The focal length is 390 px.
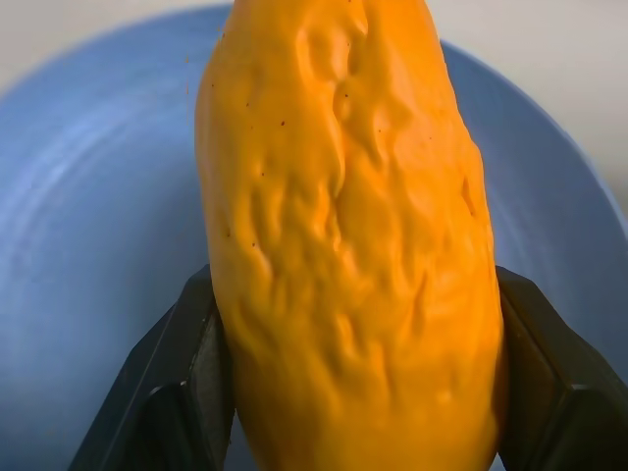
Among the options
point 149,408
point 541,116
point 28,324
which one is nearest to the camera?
point 149,408

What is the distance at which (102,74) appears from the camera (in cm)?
13.2

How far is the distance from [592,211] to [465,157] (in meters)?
0.084

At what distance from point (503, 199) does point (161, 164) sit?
0.115 meters

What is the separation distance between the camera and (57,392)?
0.096 metres

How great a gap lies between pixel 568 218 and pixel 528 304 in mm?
67

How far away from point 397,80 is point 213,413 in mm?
62

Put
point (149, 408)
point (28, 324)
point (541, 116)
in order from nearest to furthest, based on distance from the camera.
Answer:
point (149, 408) → point (28, 324) → point (541, 116)

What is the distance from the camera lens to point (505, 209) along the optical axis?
12.7cm

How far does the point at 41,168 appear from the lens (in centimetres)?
12.0

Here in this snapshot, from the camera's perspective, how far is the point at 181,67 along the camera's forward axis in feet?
0.467

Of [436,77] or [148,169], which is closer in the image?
[436,77]

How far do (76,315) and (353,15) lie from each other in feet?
0.335

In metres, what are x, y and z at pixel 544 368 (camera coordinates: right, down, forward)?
(0.036, 0.021, 0.060)

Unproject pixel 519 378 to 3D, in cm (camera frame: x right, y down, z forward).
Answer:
(3.5, 2.4, 6.6)

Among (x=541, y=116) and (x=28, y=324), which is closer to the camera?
(x=28, y=324)

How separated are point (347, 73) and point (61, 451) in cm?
10.5

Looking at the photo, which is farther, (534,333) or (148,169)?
(148,169)

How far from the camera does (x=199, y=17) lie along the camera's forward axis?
141 millimetres

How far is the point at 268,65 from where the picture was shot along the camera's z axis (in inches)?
2.37

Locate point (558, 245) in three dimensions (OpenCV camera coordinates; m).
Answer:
(0.075, 0.003, 0.118)

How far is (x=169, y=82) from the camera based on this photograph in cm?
14.1

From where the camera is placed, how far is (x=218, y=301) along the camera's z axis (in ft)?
0.221
